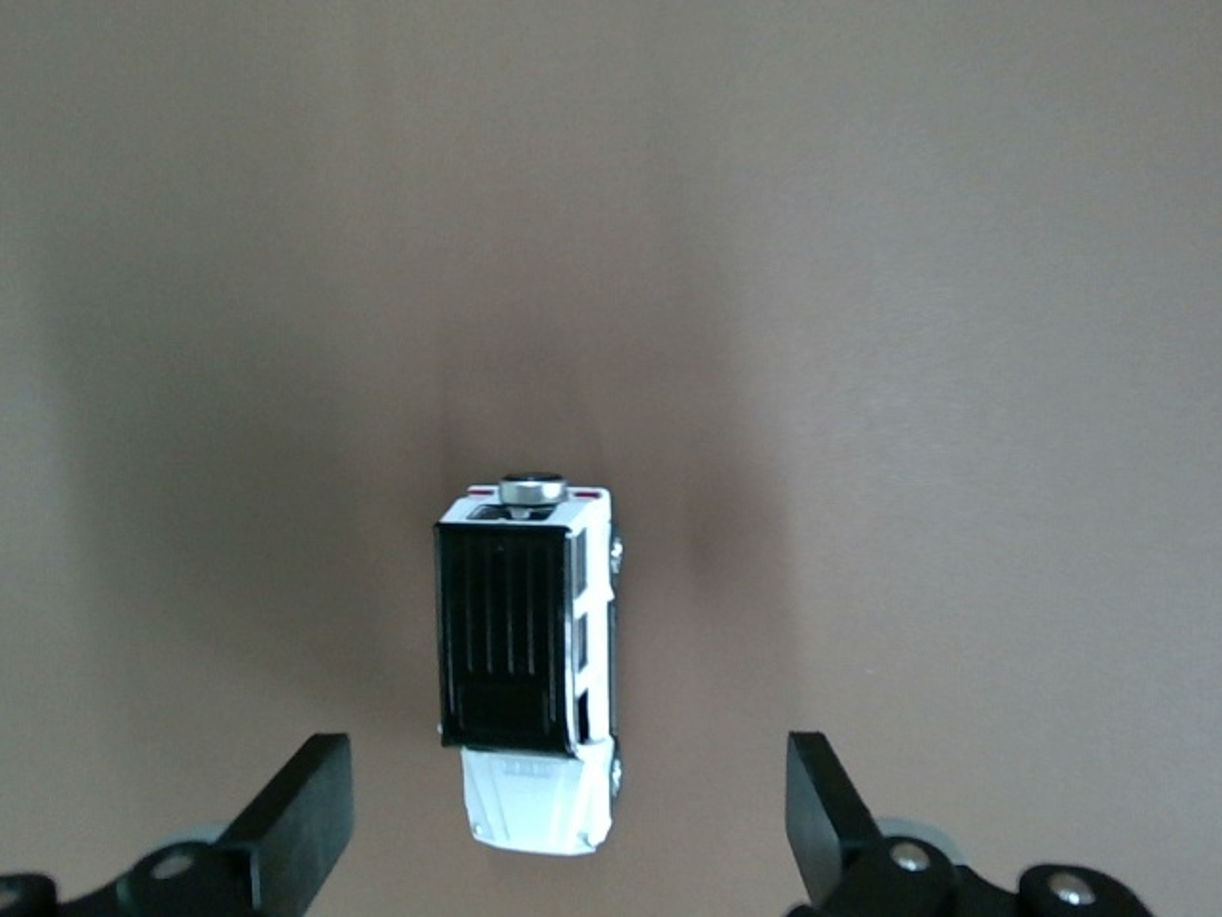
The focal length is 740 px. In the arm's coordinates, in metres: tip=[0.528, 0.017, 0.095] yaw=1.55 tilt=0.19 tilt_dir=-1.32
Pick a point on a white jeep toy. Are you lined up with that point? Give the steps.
White jeep toy: at (526, 663)
Going straight down, the gripper lands at: (639, 603)
Error right in the picture ≈ -0.027 m
Error up in the picture ≈ -0.004 m
Picture right, in the arm's axes = (cos(yaw), sin(yaw)) = (cos(1.55), sin(1.55)) = (0.021, 1.000)
Picture up, in the arm's axes = (-sin(yaw), cos(yaw)) = (-1.000, 0.021)
Move = error right × picture right + error up × picture up = -0.027 × (0.021, 1.000) + (-0.004) × (-1.000, 0.021) = (0.003, -0.027) m
New position = tip + move = (0.528, 0.017) + (0.003, -0.027) = (0.531, -0.010) m
Length of the move = √(0.003² + (-0.027)²) = 0.027 m
Lined up (within 0.02 m)? 0.027 ≥ 0.02, so no
